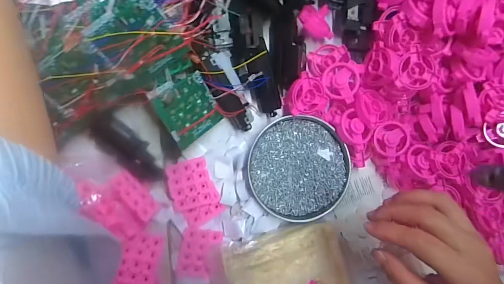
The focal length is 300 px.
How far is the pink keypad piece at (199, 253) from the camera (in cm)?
38.5
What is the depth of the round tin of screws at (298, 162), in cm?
40.6
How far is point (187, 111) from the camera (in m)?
0.36
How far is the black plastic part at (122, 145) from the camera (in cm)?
35.8
